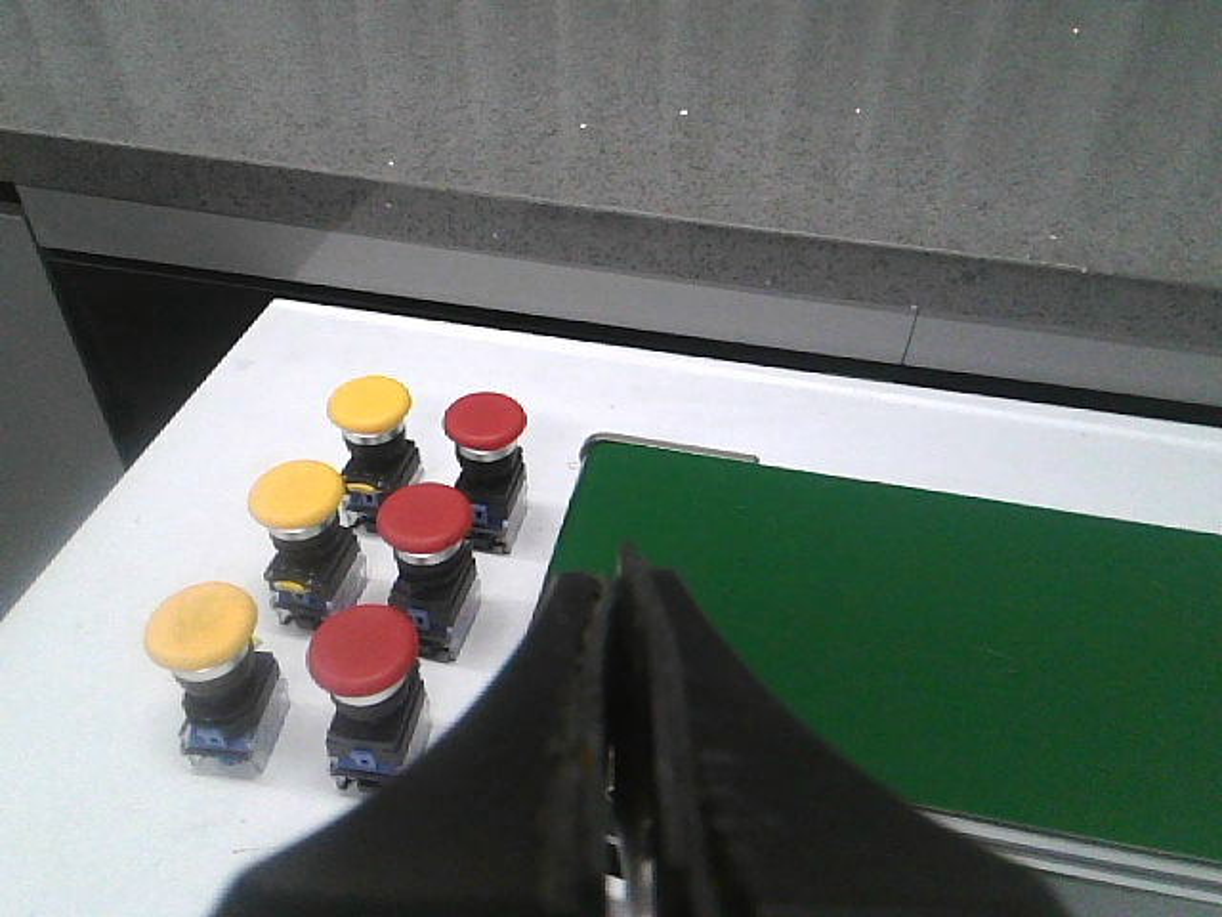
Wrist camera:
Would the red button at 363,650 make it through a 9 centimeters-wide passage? yep
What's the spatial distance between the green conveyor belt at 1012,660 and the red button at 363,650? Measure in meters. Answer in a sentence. The 3D distance between the green conveyor belt at 1012,660 and the red button at 363,650 comes to 0.235 meters.
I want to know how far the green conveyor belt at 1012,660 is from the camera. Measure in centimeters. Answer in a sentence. The distance between the lens and the green conveyor belt at 1012,660 is 34.5 centimeters.
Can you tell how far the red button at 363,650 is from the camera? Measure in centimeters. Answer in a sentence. The estimated depth of the red button at 363,650 from the camera is 33.5 centimeters.
